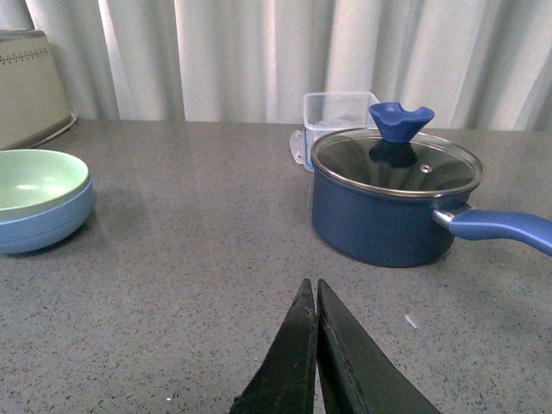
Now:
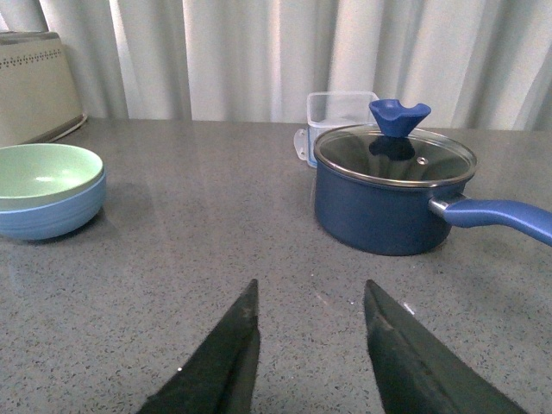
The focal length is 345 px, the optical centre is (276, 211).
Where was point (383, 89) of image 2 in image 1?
[381, 88]
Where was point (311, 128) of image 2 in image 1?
[308, 131]
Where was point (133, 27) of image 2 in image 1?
[123, 25]
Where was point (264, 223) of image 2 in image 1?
[259, 232]
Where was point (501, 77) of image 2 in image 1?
[502, 76]
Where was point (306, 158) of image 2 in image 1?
[303, 161]
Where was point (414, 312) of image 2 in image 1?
[418, 331]
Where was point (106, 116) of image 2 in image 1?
[96, 117]
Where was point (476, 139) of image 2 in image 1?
[477, 140]
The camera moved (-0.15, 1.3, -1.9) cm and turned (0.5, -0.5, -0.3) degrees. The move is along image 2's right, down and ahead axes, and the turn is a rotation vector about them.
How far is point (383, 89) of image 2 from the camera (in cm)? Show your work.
Match in image 1: (381, 88)
Lens distortion: small
Corrected for the turn = (381, 88) rotated by (-0.5, 0.5, 0.3) degrees = (385, 92)
Disparity in y = 92 - 89 = 3 px, too small to triangulate
Depth by eye ~ 73.6 cm
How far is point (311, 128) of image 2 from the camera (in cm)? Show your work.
Match in image 1: (308, 131)
Lens distortion: small
Corrected for the turn = (308, 131) rotated by (-0.5, 0.5, 0.3) degrees = (311, 134)
Disparity in y = 134 - 128 = 6 px, too small to triangulate
Depth by eye ~ 54.3 cm
